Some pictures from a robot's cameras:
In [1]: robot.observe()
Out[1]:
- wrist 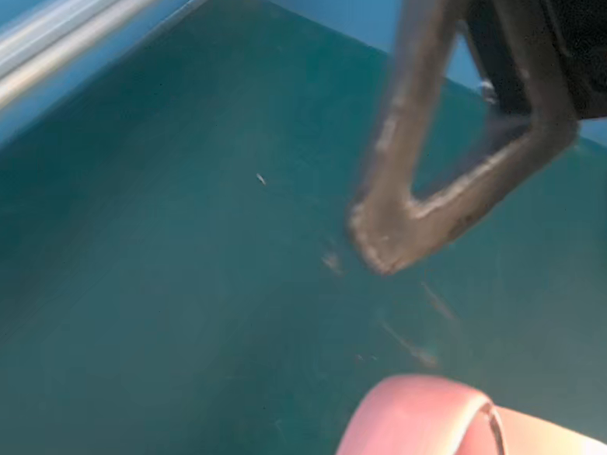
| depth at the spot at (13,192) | 435 mm |
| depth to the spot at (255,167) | 486 mm |
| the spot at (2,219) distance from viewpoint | 418 mm |
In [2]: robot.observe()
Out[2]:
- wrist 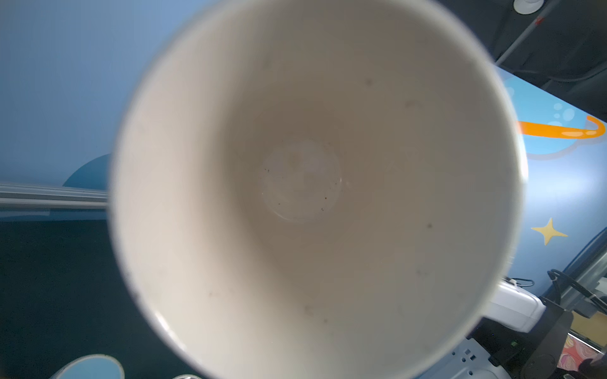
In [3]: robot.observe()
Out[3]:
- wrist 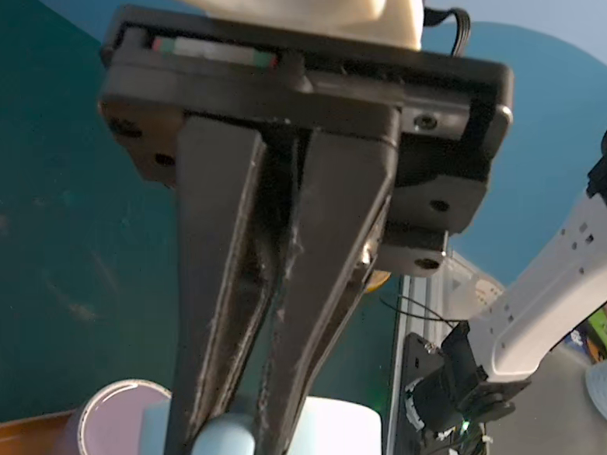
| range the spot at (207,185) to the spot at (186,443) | 54 mm |
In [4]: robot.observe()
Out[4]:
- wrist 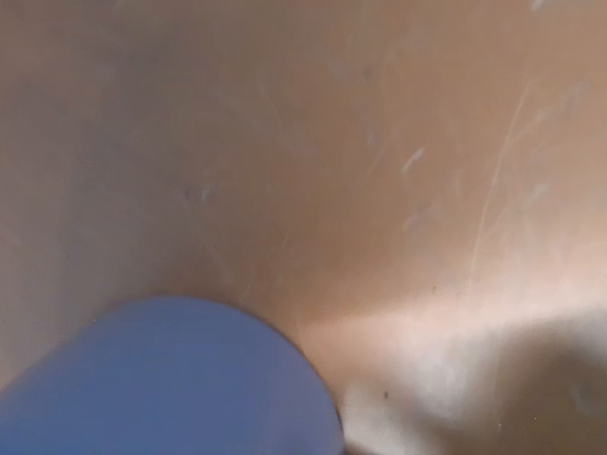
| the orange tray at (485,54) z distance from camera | 114 mm |
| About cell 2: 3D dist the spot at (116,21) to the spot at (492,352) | 805 mm |
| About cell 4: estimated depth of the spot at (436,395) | 131 mm |
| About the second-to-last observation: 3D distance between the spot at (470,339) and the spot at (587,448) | 397 mm |
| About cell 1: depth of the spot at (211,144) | 499 mm |
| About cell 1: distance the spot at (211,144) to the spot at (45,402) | 253 mm |
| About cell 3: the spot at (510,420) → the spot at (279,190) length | 670 mm |
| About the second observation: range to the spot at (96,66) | 366 mm |
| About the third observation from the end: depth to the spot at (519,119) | 590 mm |
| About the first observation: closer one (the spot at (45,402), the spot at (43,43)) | the spot at (45,402) |
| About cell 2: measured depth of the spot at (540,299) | 315 mm |
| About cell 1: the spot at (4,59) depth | 403 mm |
